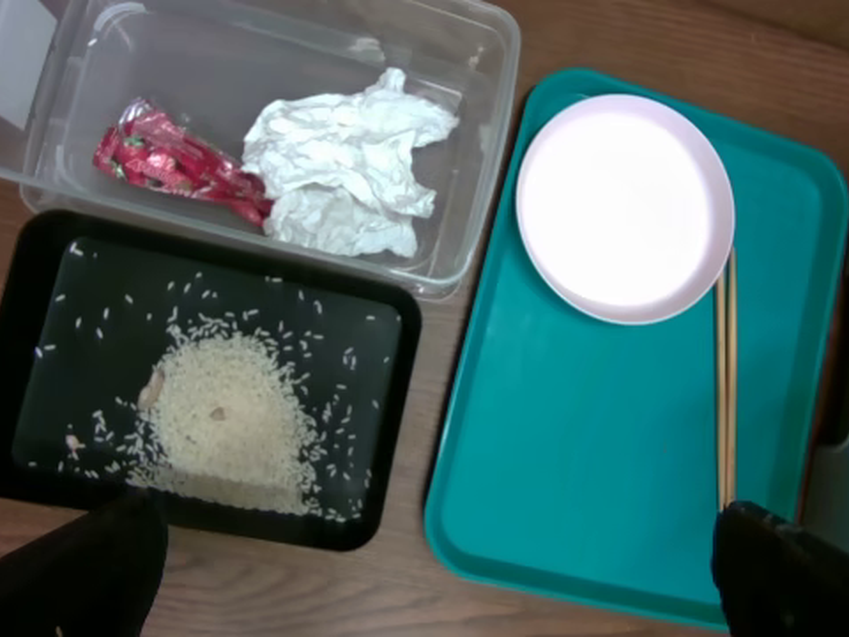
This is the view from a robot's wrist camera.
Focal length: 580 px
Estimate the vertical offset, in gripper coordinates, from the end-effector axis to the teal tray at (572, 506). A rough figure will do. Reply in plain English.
The up/down move of the end effector in its own frame that lines it up with the teal tray at (572, 506) is 10 inches down.

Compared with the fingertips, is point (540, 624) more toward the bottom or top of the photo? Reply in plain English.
Point (540, 624) is nearer the bottom of the photo than the fingertips.

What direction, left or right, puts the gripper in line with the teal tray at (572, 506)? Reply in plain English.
Relative to the end effector, the teal tray at (572, 506) falls on the right.

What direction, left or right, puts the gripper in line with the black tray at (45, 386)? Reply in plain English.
Relative to the end effector, the black tray at (45, 386) falls on the left.

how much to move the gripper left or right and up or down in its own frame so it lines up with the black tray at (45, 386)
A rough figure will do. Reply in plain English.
The alignment correction needed for the black tray at (45, 386) in gripper coordinates is 11 inches to the left and 6 inches down.

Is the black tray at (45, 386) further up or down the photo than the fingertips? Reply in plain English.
The black tray at (45, 386) is further up in the photo.

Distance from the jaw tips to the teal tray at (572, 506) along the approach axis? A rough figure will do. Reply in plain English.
The along-axis distance from the fingertips to the teal tray at (572, 506) works out to 11 inches.

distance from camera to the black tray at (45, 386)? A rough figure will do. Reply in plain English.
The z-distance from the camera to the black tray at (45, 386) is 16 inches.

